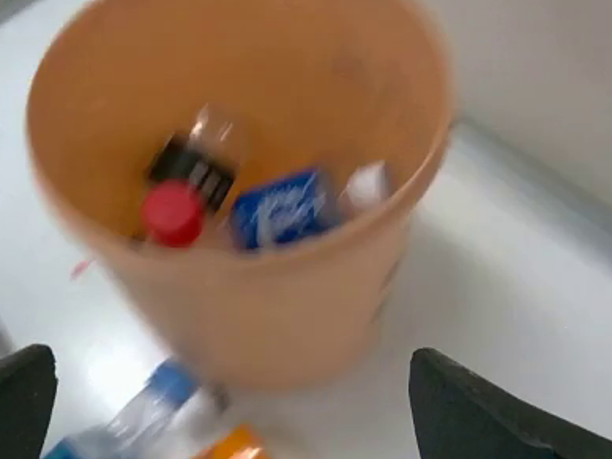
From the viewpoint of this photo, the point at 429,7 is 22.5 inches away.
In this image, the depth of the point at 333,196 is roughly 19.1 inches.
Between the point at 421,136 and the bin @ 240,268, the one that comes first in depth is the bin @ 240,268.
